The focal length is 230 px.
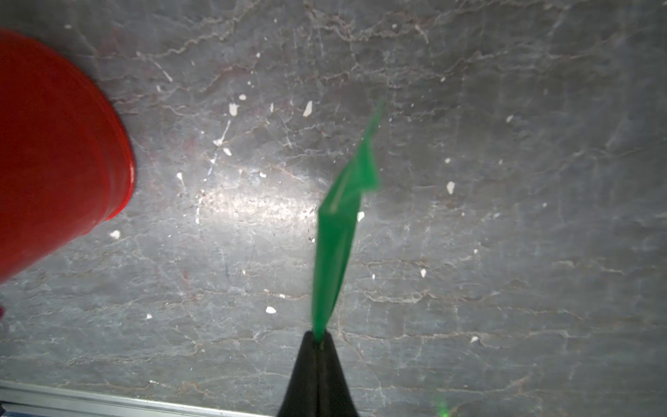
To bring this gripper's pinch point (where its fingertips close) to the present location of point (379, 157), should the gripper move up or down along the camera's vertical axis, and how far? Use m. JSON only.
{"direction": "up", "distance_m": 0.076}

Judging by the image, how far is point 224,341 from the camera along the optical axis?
195 millimetres

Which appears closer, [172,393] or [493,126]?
[493,126]

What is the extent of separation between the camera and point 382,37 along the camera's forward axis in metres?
0.101

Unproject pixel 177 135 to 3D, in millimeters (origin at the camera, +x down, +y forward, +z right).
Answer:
(-36, 121, -75)

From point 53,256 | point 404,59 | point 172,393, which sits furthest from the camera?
point 172,393

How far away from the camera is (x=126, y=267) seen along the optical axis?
0.535 feet

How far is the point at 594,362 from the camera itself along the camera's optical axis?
189 mm

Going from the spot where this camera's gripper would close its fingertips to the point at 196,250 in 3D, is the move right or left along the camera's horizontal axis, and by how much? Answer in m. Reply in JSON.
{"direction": "left", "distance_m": 0.083}

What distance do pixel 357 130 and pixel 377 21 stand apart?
4.2 cm

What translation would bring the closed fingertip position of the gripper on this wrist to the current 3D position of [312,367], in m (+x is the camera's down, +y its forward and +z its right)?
(-0.005, -0.023, -0.003)

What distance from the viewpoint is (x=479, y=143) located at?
0.388ft

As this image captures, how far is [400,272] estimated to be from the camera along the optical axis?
0.512 ft

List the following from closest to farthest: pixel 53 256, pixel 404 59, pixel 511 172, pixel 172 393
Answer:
pixel 404 59, pixel 511 172, pixel 53 256, pixel 172 393

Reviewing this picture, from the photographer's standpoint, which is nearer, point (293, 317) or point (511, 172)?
point (511, 172)

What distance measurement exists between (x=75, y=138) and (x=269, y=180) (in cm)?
8.3

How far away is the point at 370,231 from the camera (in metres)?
0.143

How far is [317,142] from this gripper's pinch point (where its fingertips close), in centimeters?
8.7

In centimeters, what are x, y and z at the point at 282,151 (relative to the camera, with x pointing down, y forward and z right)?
(-2.8, 12.4, -2.1)

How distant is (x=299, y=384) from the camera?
6.5cm

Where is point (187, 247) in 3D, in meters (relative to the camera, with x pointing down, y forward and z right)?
(0.024, 0.153, -0.088)

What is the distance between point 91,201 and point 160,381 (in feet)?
0.668

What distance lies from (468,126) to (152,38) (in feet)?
0.496

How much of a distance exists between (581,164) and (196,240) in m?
0.222

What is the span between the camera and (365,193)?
0.132 m

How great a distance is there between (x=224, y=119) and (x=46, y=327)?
239 millimetres

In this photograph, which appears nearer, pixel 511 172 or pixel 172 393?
pixel 511 172
